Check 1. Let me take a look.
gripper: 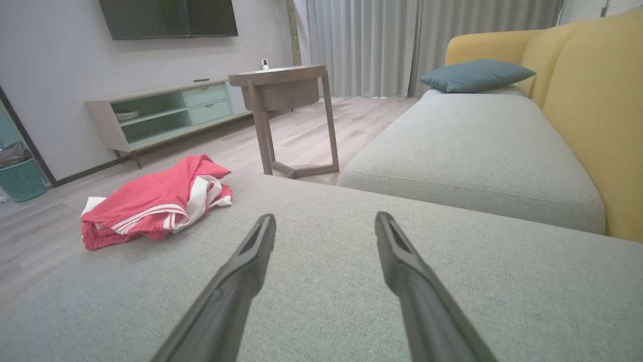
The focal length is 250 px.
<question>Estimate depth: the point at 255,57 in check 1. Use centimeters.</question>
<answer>Around 299 cm.</answer>
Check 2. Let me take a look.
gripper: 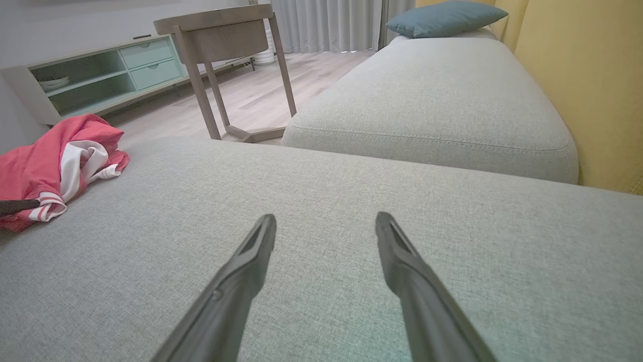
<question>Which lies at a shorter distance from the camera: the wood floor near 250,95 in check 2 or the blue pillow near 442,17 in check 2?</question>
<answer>The blue pillow.</answer>
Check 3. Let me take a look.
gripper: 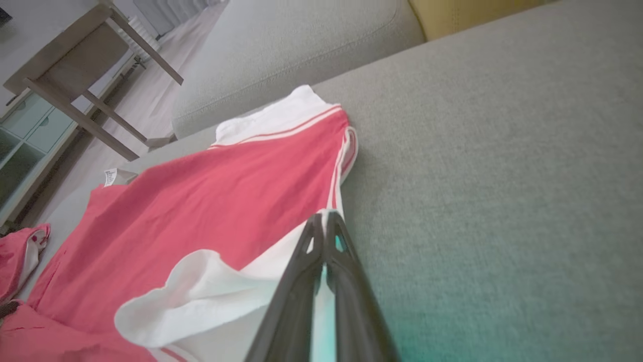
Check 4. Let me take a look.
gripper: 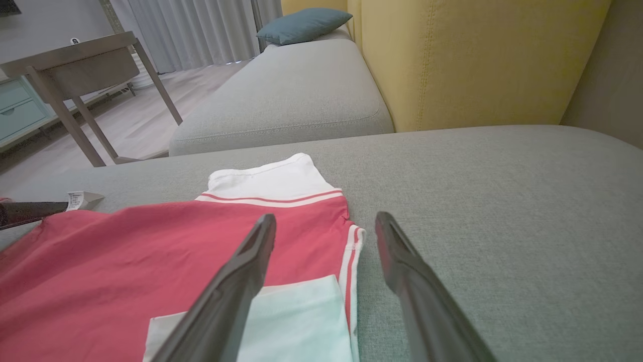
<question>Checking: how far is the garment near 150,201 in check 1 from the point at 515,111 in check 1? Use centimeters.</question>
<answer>Around 118 cm.</answer>
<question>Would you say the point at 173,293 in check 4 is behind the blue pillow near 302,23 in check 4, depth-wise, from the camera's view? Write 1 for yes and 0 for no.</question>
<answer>0</answer>
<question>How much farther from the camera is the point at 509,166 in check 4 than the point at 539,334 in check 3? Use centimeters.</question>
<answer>17 cm.</answer>
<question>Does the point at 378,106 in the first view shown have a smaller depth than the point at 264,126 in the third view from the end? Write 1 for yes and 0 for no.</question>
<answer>0</answer>
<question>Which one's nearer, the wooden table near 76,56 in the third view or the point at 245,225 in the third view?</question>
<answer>The point at 245,225 in the third view.</answer>
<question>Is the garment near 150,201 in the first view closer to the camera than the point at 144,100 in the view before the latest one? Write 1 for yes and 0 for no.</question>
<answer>1</answer>
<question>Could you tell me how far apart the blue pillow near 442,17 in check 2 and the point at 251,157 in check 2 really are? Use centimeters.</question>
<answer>Around 141 cm.</answer>
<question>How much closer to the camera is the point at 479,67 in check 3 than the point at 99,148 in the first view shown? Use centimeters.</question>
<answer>165 cm.</answer>
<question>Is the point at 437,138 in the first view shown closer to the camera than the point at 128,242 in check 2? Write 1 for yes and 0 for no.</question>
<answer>0</answer>
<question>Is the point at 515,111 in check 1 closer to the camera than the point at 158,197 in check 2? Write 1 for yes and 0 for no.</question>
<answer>0</answer>
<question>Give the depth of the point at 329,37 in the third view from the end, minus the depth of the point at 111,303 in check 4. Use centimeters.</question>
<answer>319 cm.</answer>
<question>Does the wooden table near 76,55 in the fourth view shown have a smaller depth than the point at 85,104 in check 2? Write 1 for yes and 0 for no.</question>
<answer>1</answer>
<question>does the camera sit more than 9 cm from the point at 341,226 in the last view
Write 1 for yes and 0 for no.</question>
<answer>1</answer>
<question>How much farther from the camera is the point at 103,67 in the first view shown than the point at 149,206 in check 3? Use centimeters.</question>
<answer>152 cm.</answer>
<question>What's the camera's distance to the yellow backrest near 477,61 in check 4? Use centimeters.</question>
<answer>Around 40 cm.</answer>
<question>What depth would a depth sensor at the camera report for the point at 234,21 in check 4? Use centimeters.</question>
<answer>Around 312 cm.</answer>
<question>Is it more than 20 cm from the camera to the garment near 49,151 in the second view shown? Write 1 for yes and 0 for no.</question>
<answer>1</answer>
